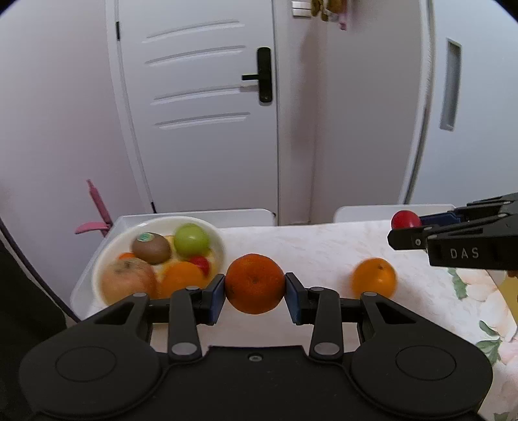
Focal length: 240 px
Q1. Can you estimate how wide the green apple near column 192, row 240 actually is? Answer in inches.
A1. Approximately 2.0 inches

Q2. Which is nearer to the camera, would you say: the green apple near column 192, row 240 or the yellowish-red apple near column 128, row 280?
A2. The yellowish-red apple

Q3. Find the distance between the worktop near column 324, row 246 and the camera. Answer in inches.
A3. Approximately 14.1 inches

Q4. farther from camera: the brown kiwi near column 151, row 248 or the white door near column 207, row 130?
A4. The white door

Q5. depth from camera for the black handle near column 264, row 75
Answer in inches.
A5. Approximately 37.6 inches

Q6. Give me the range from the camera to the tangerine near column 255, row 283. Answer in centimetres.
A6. Approximately 12.8 centimetres

